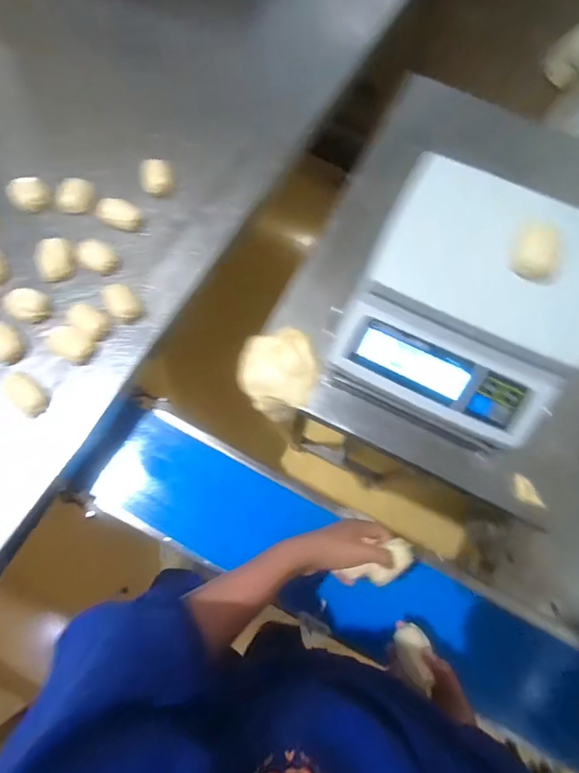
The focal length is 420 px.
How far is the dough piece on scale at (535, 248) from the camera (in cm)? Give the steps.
Edge pixels: (536, 222), (536, 283)
True size ≈ 6.3 cm
Apparent size = 283 − 222 = 61 px
Depth = focal length × true size / apparent size = 420 × 6.3 / 61 = 43.4 cm
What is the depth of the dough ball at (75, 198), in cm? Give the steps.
Edge pixels: (54, 196), (95, 196)
True size ≈ 6.7 cm
Apparent size = 95 − 54 = 41 px
Depth = focal length × true size / apparent size = 420 × 6.7 / 41 = 68.6 cm
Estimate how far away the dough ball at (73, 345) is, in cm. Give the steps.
Edge pixels: (46, 333), (92, 356)
True size ≈ 7.4 cm
Apparent size = √((92 − 46)² + (356 − 333)²) = 51 px
Depth = focal length × true size / apparent size = 420 × 7.4 / 51 = 60.9 cm
